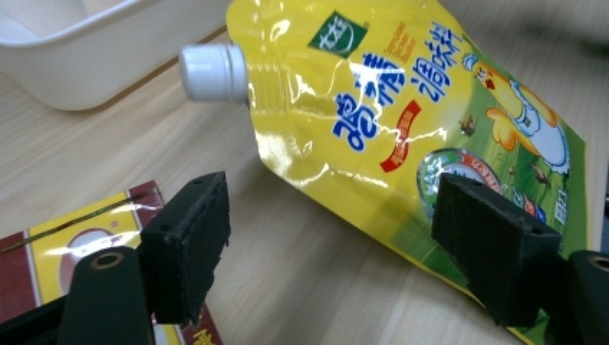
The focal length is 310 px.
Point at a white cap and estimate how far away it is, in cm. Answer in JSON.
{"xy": [211, 62], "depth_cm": 11.1}
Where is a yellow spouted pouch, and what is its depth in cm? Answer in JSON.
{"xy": [385, 107], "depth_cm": 13.5}
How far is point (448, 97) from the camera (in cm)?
14.8
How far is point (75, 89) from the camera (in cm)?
15.3
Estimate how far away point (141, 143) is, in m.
0.17
